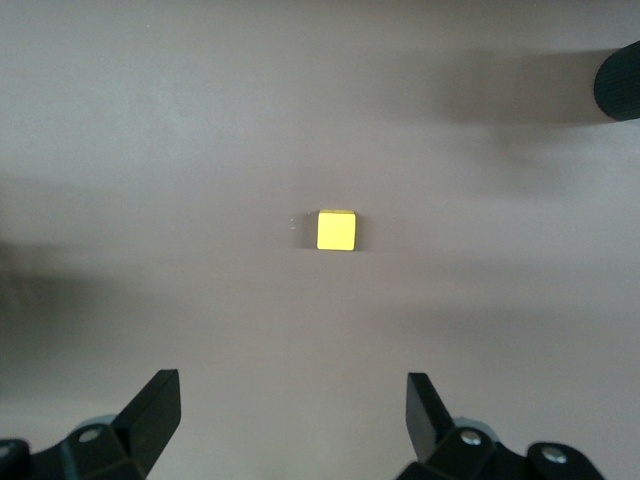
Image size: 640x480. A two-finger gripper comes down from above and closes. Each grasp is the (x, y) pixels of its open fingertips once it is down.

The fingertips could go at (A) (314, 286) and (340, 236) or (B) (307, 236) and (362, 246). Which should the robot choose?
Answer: B

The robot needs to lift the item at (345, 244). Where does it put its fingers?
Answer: [[312, 227], [360, 227]]

